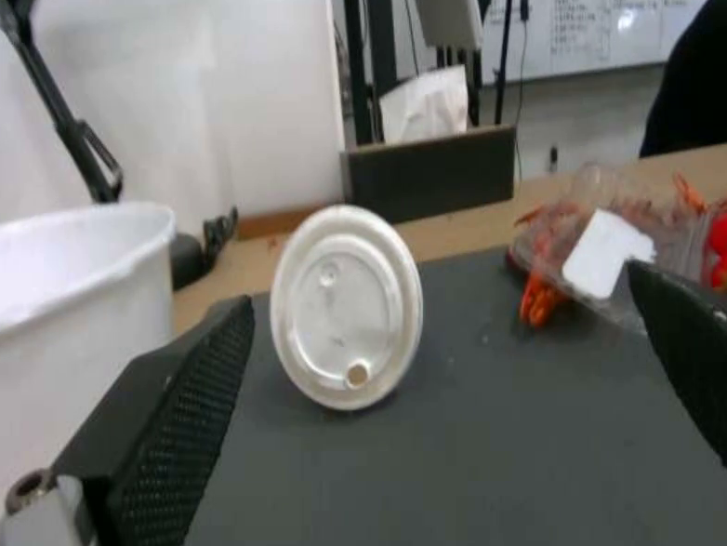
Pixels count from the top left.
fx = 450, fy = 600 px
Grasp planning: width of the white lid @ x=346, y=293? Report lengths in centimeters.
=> 8.2 cm.
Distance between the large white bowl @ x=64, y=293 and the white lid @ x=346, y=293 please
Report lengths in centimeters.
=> 12.6 cm.
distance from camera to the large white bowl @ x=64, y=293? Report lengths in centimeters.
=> 19.1 cm.
